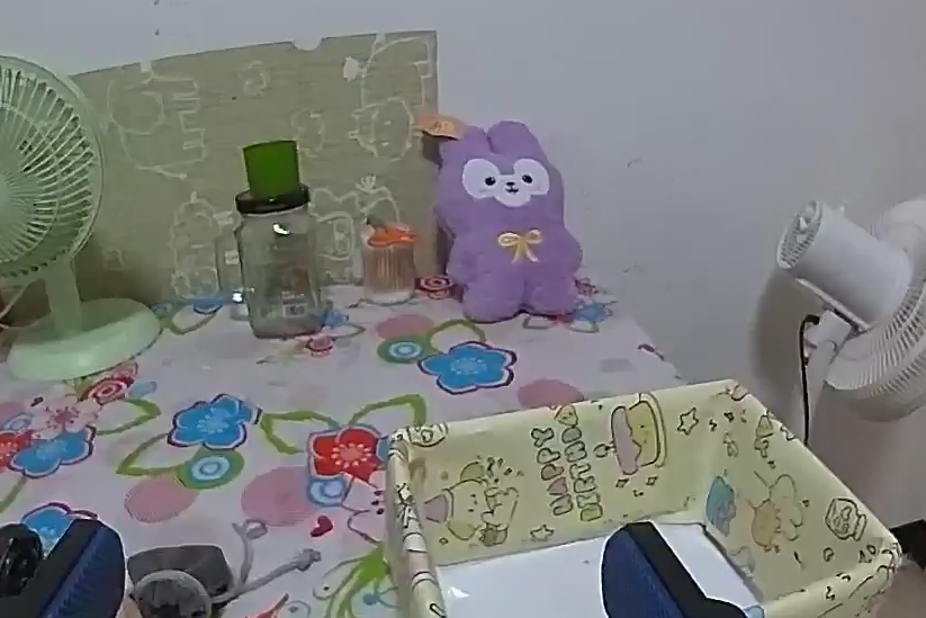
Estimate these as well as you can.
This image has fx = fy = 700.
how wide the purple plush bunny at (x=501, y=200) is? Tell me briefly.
The purple plush bunny at (x=501, y=200) is approximately 120mm in width.
